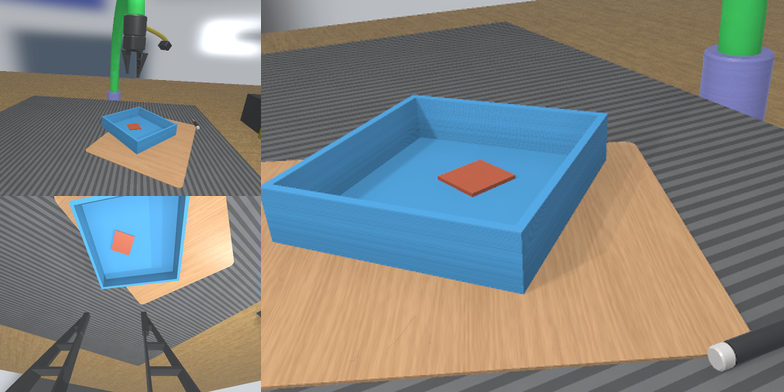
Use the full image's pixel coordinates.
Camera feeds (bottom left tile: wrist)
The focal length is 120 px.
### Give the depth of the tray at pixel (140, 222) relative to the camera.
Around 26.1 centimeters.

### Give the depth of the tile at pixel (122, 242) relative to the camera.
Around 28.7 centimeters.

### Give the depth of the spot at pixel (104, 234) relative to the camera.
Around 28.0 centimeters.

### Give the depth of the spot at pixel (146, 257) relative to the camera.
Around 31.2 centimeters.

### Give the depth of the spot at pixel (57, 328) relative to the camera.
Around 53.7 centimeters.

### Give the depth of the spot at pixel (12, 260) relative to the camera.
Around 33.4 centimeters.

